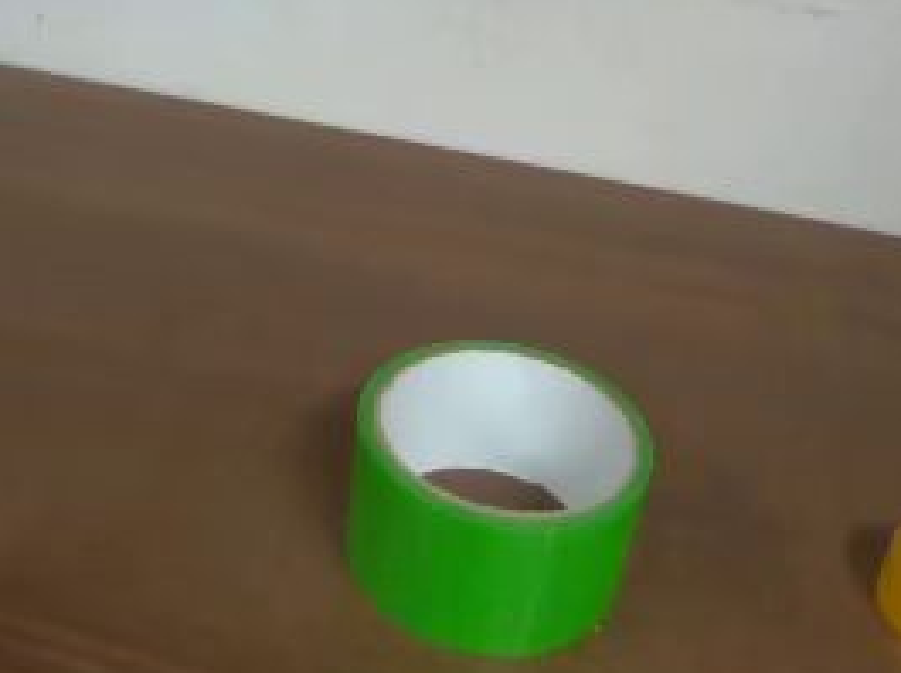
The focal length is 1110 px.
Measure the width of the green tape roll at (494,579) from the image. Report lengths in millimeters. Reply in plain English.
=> The real width of the green tape roll at (494,579) is roughly 80 mm.
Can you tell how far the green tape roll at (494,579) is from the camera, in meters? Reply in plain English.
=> From the viewpoint of this photo, the green tape roll at (494,579) is 0.305 m away.
